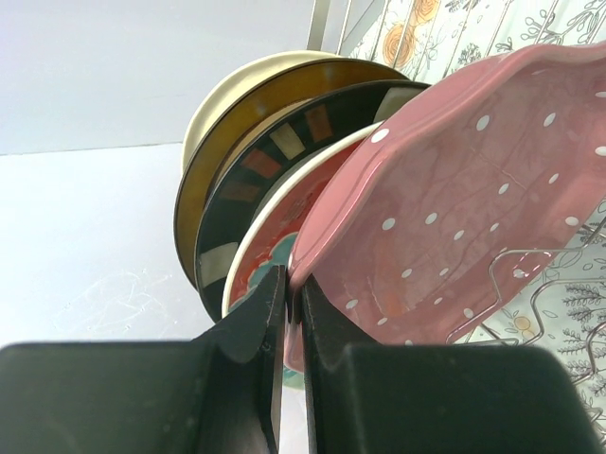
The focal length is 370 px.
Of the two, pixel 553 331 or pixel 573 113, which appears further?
pixel 553 331

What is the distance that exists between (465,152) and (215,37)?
30.1 cm

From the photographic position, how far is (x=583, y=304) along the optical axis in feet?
0.84

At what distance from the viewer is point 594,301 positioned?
9.82 inches

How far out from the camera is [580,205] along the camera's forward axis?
20.5 cm

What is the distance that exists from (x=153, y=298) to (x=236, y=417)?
1.387 ft

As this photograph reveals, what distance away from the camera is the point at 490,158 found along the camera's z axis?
17.2cm

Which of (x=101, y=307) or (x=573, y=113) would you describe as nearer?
(x=573, y=113)

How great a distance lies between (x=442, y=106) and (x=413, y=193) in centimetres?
4.8

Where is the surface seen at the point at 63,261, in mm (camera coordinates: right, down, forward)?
(-261, 35, 414)

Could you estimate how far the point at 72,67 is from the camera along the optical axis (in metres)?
0.34

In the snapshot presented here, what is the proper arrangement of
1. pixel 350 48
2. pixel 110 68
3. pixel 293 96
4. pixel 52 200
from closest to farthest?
pixel 293 96 → pixel 110 68 → pixel 350 48 → pixel 52 200

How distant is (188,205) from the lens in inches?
9.41

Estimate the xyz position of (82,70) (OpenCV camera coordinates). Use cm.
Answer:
(-20.3, -15.3, 35.0)

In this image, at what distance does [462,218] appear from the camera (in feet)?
0.61

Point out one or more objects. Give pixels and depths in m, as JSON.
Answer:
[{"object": "cream plate", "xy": [237, 80], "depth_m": 0.290}, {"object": "dark-rimmed plate", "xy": [248, 180], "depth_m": 0.206}, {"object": "teal-red floral plate", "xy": [258, 260], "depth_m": 0.191}, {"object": "pink scalloped plate", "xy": [473, 189], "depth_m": 0.180}]

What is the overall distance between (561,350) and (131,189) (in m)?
0.48

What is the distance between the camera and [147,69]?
1.238 ft
